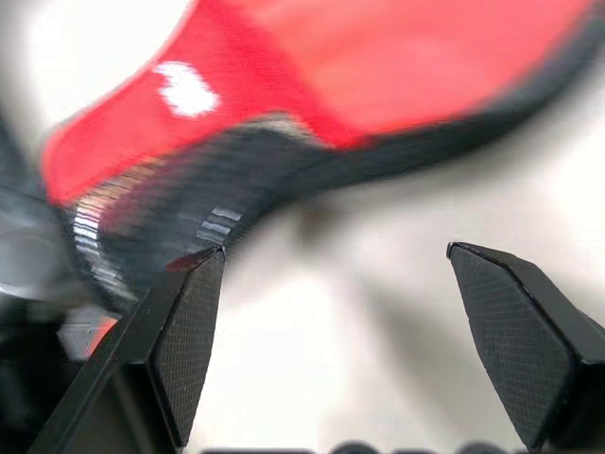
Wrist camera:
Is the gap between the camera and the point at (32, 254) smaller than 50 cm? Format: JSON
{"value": true}

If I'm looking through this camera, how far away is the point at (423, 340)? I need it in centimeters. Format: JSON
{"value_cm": 13.2}

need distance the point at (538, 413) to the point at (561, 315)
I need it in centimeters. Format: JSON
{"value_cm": 1.9}

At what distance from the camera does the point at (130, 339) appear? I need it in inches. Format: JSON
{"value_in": 2.4}

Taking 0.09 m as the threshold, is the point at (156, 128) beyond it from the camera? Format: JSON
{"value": true}

